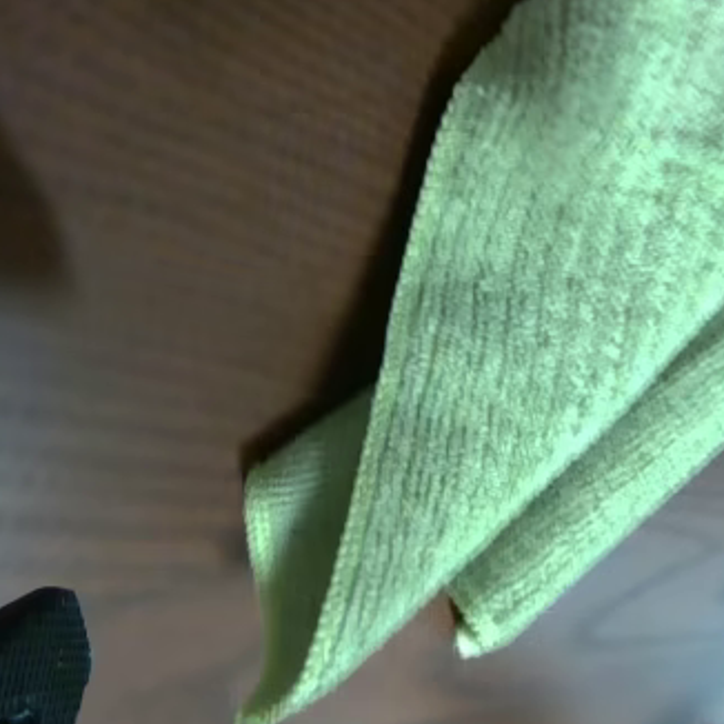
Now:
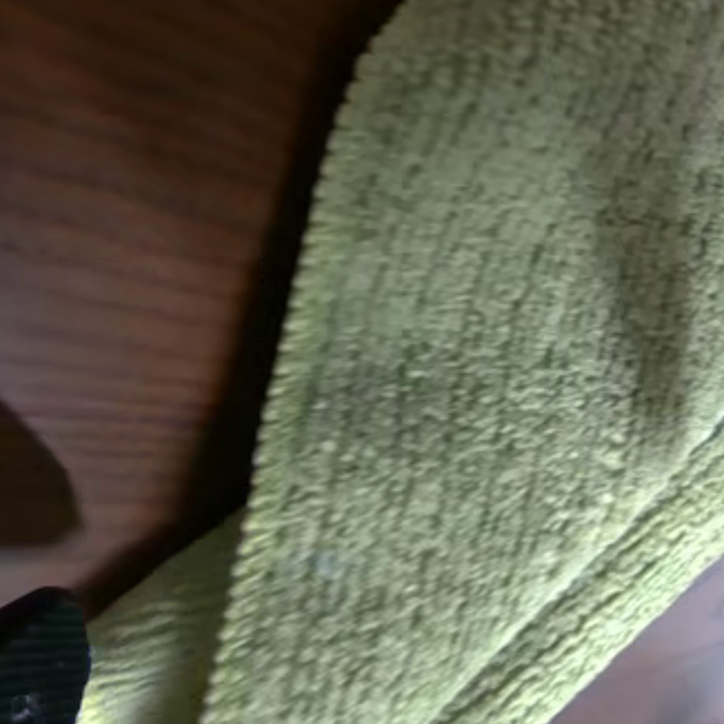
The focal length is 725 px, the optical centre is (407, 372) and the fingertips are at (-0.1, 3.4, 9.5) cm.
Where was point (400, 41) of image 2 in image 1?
[479, 75]
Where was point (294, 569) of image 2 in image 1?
[409, 410]
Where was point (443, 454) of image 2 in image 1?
[503, 340]
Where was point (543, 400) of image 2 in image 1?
[567, 312]
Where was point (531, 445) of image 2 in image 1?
[561, 341]
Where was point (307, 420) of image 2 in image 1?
[418, 313]
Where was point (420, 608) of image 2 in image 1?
[489, 443]
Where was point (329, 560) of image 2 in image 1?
[431, 406]
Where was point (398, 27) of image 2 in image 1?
[477, 67]
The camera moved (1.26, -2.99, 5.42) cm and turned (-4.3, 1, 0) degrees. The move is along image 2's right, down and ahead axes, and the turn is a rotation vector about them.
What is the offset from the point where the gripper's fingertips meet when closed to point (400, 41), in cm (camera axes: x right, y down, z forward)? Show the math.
Same point in image 1: (479, 75)
Lens distortion: small
With the camera's turn undone = (479, 75) rotated by (4.3, -1, 0) degrees = (469, 10)
Parallax in x = 469 - 400 = 69 px
Pixels from centre = 469 - 407 = 62 px
Depth = (focal length · move right - pixels from centre · move ahead) / parallax = (725 · 1.26 - 62 · 5.42) / 69 = (913.5 - 336.04) / 69 = 577.46 / 69 = 8.4 cm
Right of the camera = (x - centre x) · depth / focal length = (400 - 407) · 8.4 / 725 = -0.1 cm
Down from the camera = (y - centre y) · depth / focal length = (41 - 372) · 8.4 / 725 = -3.8 cm
Offset = (right, down, depth) - fingertips = (-0.1, -3.8, 8.4) - (-0.1, 3.4, 9.5) = (0.0, -7.2, -1.1) cm
If I closed now, would that point be between the fingertips? no
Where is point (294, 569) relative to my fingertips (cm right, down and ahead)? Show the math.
Same point in image 1: (409, 410)
Lens distortion: small
With the camera's turn undone = (409, 410) rotated by (4.3, -1, 0) degrees = (396, 356)
Parallax in y = 356 - 569 = -213 px
Pixels from centre = 356 - 372 = -16 px
Depth = (focal length · move down - pixels from centre · move ahead) / parallax = (725 · (-2.99) - (-16) · 5.42) / (-213) = (-2167.75 - (-86.72)) / (-213) = -2081.03 / (-213) = 9.8 cm
Right of the camera = (x - centre x) · depth / focal length = (294 - 407) · 9.8 / 725 = -1.5 cm
Down from the camera = (y - centre y) · depth / focal length = (569 - 372) · 9.8 / 725 = 2.7 cm
Offset = (right, down, depth) - fingertips = (-1.5, 2.7, 9.8) - (-0.1, 3.4, 9.5) = (-1.4, -0.7, 0.3) cm
If I closed now, would that point be between the fingertips? maybe
